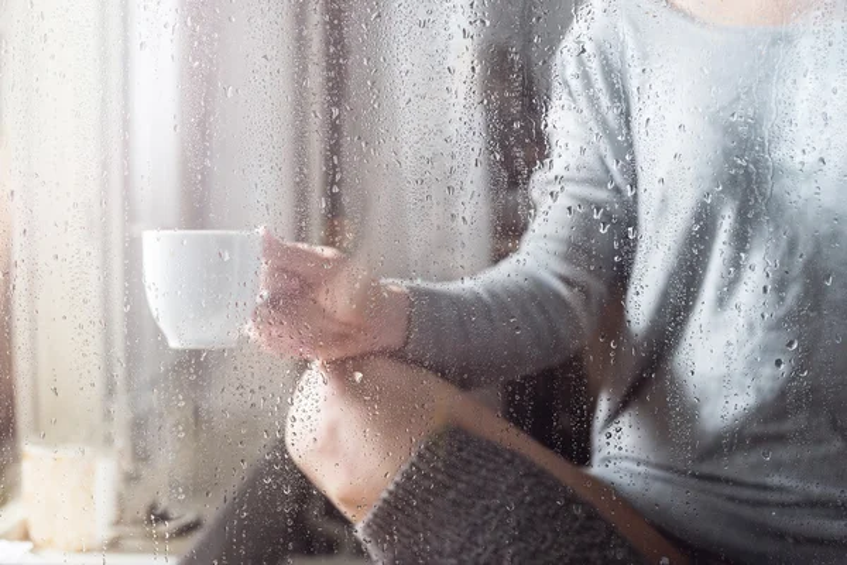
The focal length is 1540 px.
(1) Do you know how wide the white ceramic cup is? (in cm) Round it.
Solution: 8
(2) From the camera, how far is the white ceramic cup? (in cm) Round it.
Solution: 110
